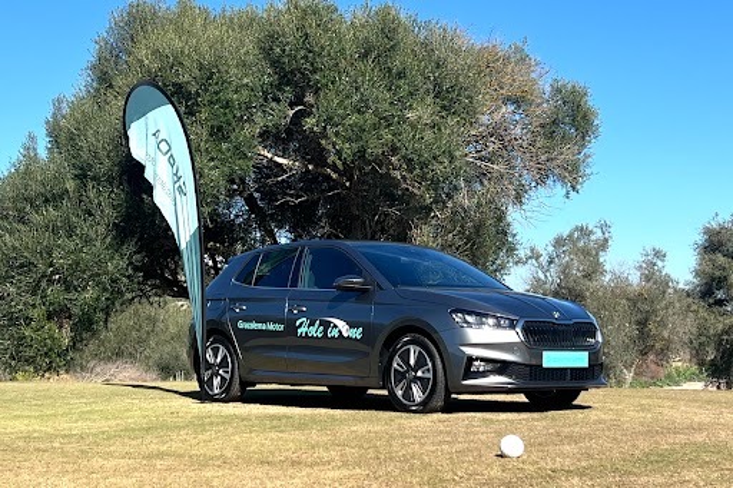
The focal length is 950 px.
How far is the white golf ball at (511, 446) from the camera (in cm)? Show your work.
Endpoints: (498, 446), (524, 446)
True size ≈ 14.8 cm
Size in pixels = 524 - 498 = 26 px
Depth = focal length · true size / size in pixels = 950 · 14.8 / 26 = 540.8 cm
